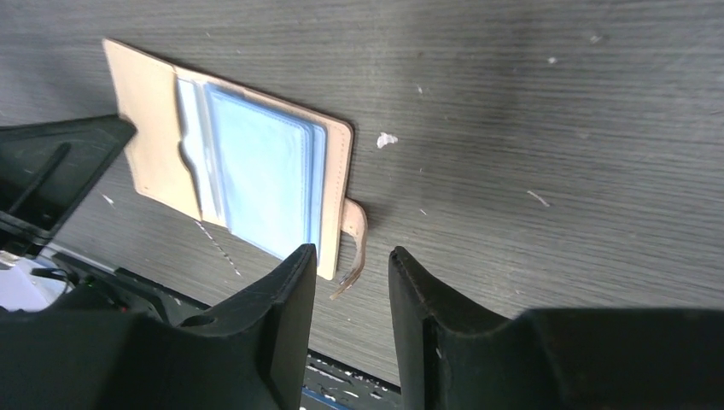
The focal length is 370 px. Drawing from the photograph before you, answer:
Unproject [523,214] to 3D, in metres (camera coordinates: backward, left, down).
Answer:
(-0.148, -0.067, 0.002)

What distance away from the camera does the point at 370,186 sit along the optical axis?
176 millimetres

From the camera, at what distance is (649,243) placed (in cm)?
13.3

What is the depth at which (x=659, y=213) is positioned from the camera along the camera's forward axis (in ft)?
0.412

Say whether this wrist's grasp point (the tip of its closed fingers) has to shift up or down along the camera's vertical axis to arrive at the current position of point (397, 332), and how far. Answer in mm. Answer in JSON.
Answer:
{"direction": "down", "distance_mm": 19}

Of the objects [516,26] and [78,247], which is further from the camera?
[78,247]

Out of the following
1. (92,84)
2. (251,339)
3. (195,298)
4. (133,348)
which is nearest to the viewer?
(133,348)

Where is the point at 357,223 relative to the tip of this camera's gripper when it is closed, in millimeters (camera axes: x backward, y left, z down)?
(-41, -3, -11)

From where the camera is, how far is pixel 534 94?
0.123 meters

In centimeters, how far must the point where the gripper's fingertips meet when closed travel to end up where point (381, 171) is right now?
4.3

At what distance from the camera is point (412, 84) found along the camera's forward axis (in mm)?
140

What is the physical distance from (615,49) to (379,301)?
0.165m

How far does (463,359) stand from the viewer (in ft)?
0.157

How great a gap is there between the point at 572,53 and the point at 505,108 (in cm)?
2.5

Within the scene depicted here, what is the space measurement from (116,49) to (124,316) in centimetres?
22.4

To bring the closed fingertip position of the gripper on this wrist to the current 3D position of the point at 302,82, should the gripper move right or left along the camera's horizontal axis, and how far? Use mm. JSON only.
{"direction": "left", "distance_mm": 21}

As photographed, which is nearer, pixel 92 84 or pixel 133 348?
pixel 133 348

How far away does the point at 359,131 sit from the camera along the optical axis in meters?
0.162

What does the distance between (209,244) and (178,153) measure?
80mm

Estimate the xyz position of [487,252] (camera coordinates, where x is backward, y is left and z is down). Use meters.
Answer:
(-0.166, -0.059, 0.019)

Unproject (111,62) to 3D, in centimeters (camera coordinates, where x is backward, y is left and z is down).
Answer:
(-21.0, 14.1, -8.4)

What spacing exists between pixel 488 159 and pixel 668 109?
5.5cm

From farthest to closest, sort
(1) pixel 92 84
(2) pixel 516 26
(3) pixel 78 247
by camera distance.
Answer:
(3) pixel 78 247 > (1) pixel 92 84 > (2) pixel 516 26

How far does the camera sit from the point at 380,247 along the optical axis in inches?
7.69

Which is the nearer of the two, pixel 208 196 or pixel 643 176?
pixel 643 176

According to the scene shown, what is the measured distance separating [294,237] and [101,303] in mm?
324

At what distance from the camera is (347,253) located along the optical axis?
21.0 centimetres
